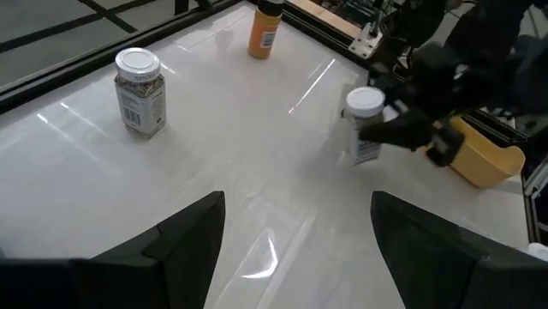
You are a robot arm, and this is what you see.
Prompt: If the white-capped jar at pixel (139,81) were moved to the opposite side of the gripper, would it then be to the right of the gripper from the camera's view?
Response: yes

Prompt: Pulling the white-capped jar to centre it in the picture: is the leading edge its right or left side?
Response: right

Prompt: With respect to the lid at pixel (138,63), does a rightward slide of the gripper in the camera image move it away from it or toward it?
Response: away from it

Prompt: To tow the lid toward the nearer side edge of the picture, do you pull it right?
Response: no

